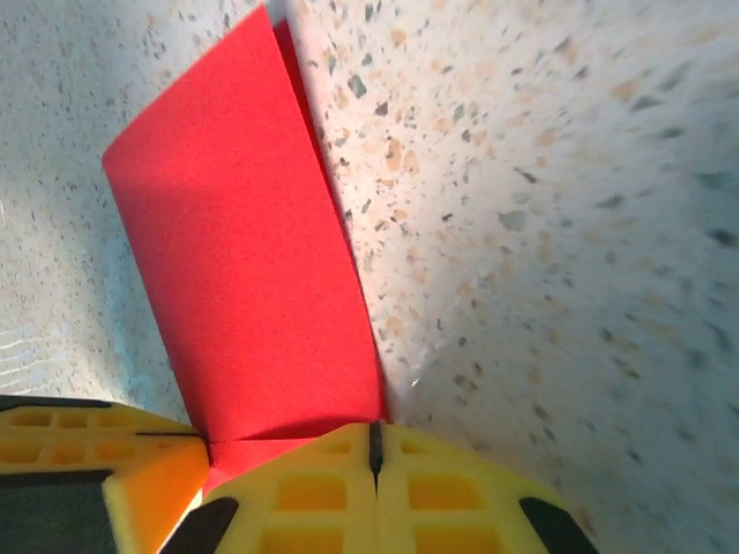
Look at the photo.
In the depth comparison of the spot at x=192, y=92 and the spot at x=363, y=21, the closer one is the spot at x=363, y=21.
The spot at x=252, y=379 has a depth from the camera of one hundred twenty-nine millimetres.
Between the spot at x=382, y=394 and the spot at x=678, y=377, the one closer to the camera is the spot at x=678, y=377.
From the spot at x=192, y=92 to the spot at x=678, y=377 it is one hundred twenty-two millimetres.
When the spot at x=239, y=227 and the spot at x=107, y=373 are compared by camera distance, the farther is the spot at x=107, y=373.
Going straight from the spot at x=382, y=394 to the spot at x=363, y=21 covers seventy-five millimetres.
